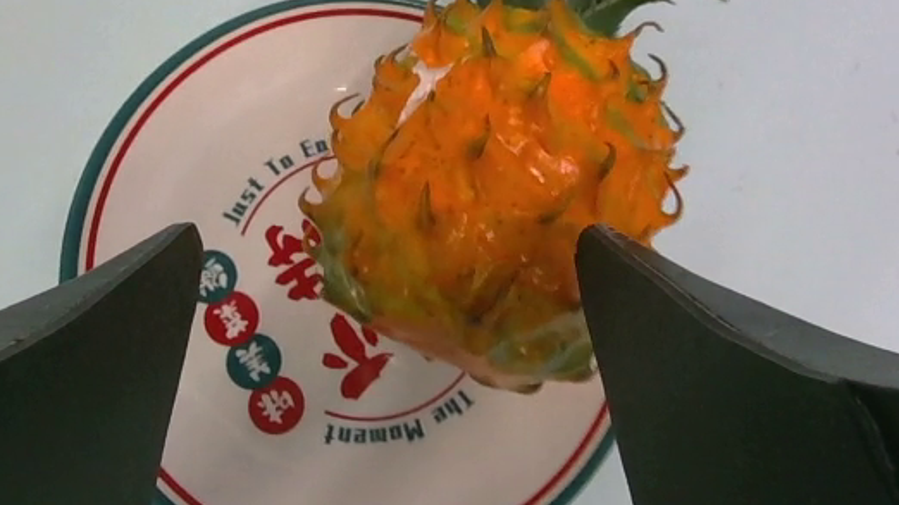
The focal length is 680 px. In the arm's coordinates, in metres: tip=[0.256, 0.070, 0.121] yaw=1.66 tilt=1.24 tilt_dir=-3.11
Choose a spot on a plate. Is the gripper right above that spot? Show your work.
Plate: pixel (322, 448)
Spot straight below the gripper: (375, 236)
Gap right in the image: about -0.004 m
Gap up in the image: about -0.051 m
Image right, in the arm's axes = (cos(yaw), sin(yaw)) = (cos(1.66), sin(1.66)) = (-0.089, 0.996)
Image up, in the arm's axes = (-sin(yaw), cos(yaw)) = (-0.996, -0.089)
Move = gap right * image right + gap up * image up = -0.004 * (-0.089, 0.996) + (-0.051) * (-0.996, -0.089) = (0.051, 0.001) m
Target = tip + move = (0.256, 0.070) + (0.051, 0.001) = (0.307, 0.071) m
Distance to move = sqrt(0.051^2 + 0.001^2) = 0.051 m
Lined up (within 0.02 m)? 0.051 >= 0.02, so no
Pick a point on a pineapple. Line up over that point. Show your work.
Pineapple: pixel (514, 130)
Spot straight below the gripper: (375, 236)
Gap right in the image: about 0.030 m
Gap up in the image: about 0.021 m
Image right, in the arm's axes = (cos(yaw), sin(yaw)) = (cos(1.66), sin(1.66)) = (-0.089, 0.996)
Image up, in the arm's axes = (-sin(yaw), cos(yaw)) = (-0.996, -0.089)
Move = gap right * image right + gap up * image up = 0.030 * (-0.089, 0.996) + 0.021 * (-0.996, -0.089) = (-0.024, 0.028) m
Target = tip + move = (0.256, 0.070) + (-0.024, 0.028) = (0.232, 0.098) m
Distance to move = sqrt((-0.024)^2 + 0.028^2) = 0.037 m
Lined up before the move (within 0.02 m)? 0.037 >= 0.02, so no
